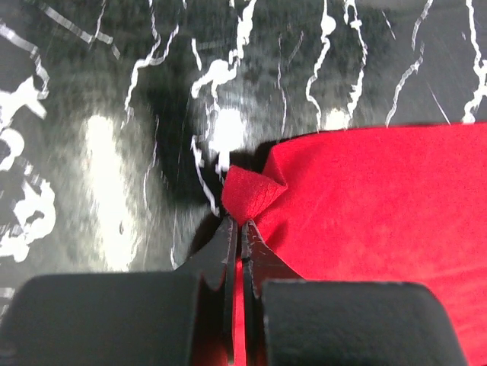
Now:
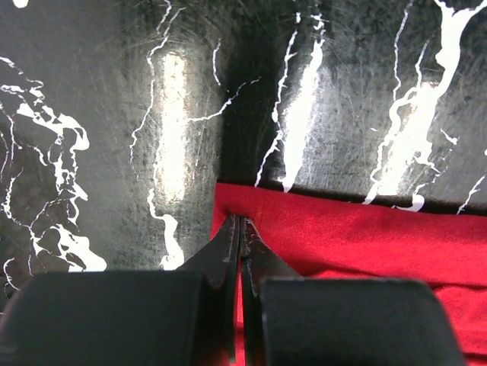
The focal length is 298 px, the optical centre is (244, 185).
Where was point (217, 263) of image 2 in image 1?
on the gripper
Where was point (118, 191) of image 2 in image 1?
hidden
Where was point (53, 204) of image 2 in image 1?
out of view
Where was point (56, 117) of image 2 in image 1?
hidden
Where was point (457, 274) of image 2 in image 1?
hidden
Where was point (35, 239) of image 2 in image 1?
out of view
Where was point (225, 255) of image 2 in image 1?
on the gripper
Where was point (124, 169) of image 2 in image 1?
hidden
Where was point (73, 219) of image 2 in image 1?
out of view
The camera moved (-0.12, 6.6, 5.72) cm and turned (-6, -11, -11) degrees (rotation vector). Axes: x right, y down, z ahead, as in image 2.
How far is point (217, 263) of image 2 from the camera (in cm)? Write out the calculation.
Match in image 1: it moves with the camera, so can't triangulate
Estimated depth ≈ 8.7 cm
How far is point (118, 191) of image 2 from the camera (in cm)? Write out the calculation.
Match in image 1: hidden, so can't triangulate
Estimated depth ≈ 14.7 cm
